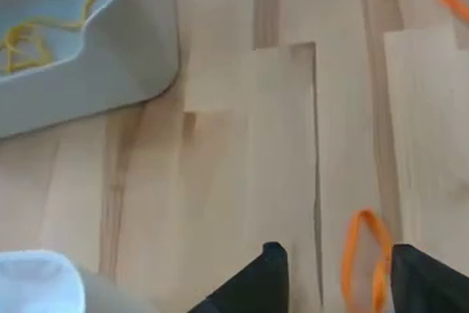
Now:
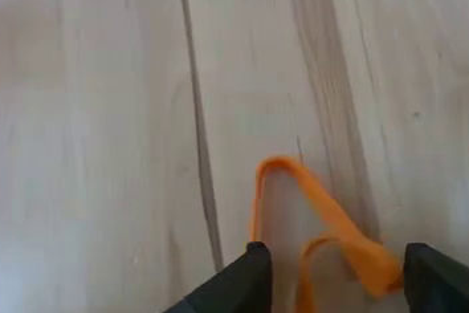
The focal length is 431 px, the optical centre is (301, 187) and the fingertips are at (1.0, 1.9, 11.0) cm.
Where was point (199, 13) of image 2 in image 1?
[322, 133]
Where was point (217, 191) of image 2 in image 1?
[323, 227]
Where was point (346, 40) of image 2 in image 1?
[398, 158]
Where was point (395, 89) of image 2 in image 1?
[421, 187]
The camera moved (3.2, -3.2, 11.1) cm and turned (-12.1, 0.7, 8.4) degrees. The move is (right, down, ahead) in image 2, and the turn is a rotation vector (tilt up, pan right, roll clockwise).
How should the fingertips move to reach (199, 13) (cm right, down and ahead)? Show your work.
Same point in image 1: (322, 133)
Lens distortion: small
Corrected for the turn = (322, 133) rotated by (12.1, -0.7, -8.4) degrees = (302, 35)
Shift in x = 302 - 199 = 103 px
Pixels from centre = 302 - 301 = 1 px
Depth = (focal length · move right - pixels from centre · move ahead) / shift = (431 · 3.2 - 1 · 11.1) / 103 = (1379.2 - 11.1) / 103 = 1368.1 / 103 = 13.3 cm
Right of the camera = (x - centre x) · depth / focal length = (199 - 301) · 13.3 / 431 = -3.1 cm
Down from the camera = (y - centre y) · depth / focal length = (13 - 187) · 13.3 / 431 = -5.4 cm
Offset = (right, down, depth) - fingertips = (-3.1, -5.4, 13.3) - (1.0, 1.9, 11.0) = (-4.1, -7.3, 2.3) cm
If I closed now, would that point be between the fingertips? no
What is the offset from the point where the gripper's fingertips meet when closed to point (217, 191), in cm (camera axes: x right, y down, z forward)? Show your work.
Same point in image 1: (323, 227)
Lens distortion: small
Corrected for the turn = (323, 227) rotated by (12.1, -0.7, -8.4) degrees = (317, 133)
Shift in x = 317 - 217 = 100 px
Pixels from centre = 317 - 301 = 16 px
Depth = (focal length · move right - pixels from centre · move ahead) / shift = (431 · 3.2 - 16 · 11.1) / 100 = (1379.2 - 177.6) / 100 = 1201.6 / 100 = 12.0 cm
Right of the camera = (x - centre x) · depth / focal length = (217 - 301) · 12.0 / 431 = -2.3 cm
Down from the camera = (y - centre y) · depth / focal length = (191 - 187) · 12.0 / 431 = 0.1 cm
Offset = (right, down, depth) - fingertips = (-2.3, 0.1, 12.0) - (1.0, 1.9, 11.0) = (-3.3, -1.8, 1.0) cm
If I closed now, would that point be between the fingertips? no
